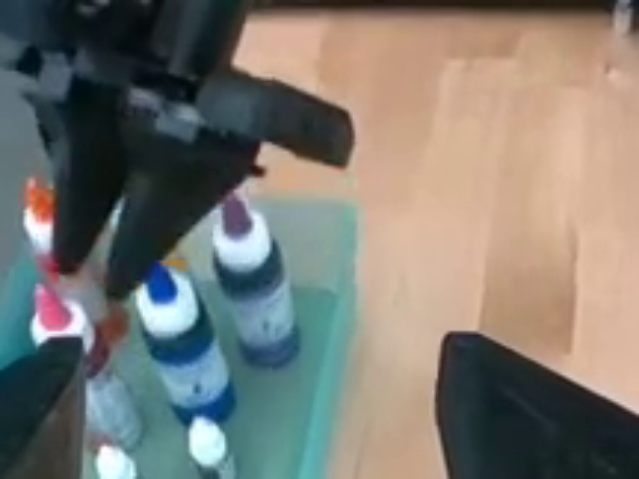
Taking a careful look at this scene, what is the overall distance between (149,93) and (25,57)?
0.175 ft

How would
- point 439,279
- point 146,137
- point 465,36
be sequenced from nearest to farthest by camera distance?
1. point 146,137
2. point 439,279
3. point 465,36

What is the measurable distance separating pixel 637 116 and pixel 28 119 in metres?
1.682

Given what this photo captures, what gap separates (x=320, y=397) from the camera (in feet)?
1.548

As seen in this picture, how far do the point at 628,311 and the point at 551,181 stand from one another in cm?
10.3

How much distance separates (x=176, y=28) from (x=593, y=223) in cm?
30.5

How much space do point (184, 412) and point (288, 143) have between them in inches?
8.38

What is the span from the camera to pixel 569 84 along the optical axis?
65.7 cm

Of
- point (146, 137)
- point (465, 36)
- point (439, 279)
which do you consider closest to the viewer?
point (146, 137)

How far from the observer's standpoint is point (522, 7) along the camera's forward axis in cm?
71.4

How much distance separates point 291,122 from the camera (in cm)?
33.0

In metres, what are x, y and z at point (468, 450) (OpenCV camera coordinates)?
(0.015, 0.022, 0.102)

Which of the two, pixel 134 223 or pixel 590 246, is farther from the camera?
pixel 590 246

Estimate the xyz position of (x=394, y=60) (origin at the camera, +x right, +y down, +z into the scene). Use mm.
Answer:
(51, -129, 698)

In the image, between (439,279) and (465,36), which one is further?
(465,36)

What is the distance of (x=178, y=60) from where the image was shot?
37.2cm

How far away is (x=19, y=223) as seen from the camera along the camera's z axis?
6.088 ft

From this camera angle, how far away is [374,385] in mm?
520

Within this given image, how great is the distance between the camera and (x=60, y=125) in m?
0.397

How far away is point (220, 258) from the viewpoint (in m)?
0.475

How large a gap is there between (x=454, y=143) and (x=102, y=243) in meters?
0.268

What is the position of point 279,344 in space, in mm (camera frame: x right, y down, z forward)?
(-23, 56, 521)

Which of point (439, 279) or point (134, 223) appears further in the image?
point (439, 279)
